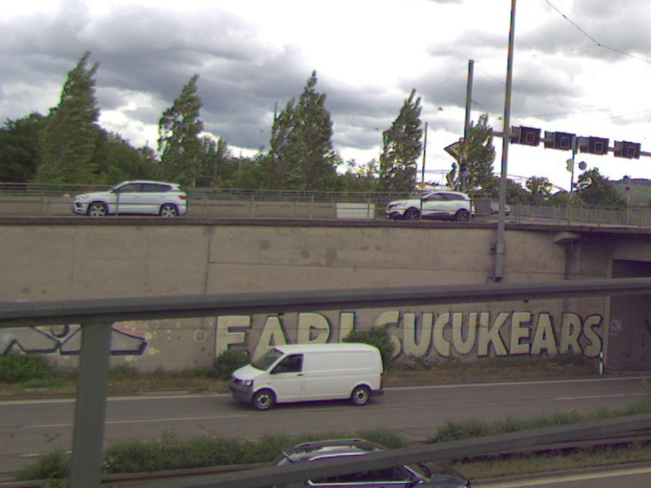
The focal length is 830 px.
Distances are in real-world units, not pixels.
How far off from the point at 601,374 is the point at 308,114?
1001 inches

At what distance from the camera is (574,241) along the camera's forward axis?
39623mm

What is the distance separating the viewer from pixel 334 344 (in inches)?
1164

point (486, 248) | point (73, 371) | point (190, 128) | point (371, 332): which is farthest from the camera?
point (190, 128)

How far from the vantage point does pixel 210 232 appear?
112 feet

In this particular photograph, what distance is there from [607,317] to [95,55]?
28.3m

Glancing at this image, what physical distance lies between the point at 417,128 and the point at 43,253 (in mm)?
23289

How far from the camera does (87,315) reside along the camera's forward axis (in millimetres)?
32927

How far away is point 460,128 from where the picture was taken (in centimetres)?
5070

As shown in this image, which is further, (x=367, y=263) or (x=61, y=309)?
(x=367, y=263)

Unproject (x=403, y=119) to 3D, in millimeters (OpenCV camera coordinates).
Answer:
(4557, -6965, 48096)

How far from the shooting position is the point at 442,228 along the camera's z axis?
37309 millimetres

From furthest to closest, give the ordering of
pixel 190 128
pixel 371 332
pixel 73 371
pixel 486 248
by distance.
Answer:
pixel 190 128
pixel 486 248
pixel 371 332
pixel 73 371

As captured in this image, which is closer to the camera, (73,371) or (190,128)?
(73,371)

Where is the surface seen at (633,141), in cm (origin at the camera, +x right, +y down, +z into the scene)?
(2388, -764, 6114)

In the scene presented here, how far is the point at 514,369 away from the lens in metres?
35.8

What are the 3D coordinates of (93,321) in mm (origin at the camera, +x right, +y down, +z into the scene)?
(-8229, 2668, 33023)

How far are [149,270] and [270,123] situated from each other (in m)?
15.2

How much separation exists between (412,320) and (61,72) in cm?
2032

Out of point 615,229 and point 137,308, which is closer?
point 137,308

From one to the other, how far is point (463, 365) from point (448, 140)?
23.4m

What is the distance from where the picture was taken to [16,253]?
32149 mm

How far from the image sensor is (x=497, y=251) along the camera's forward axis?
37.9 meters
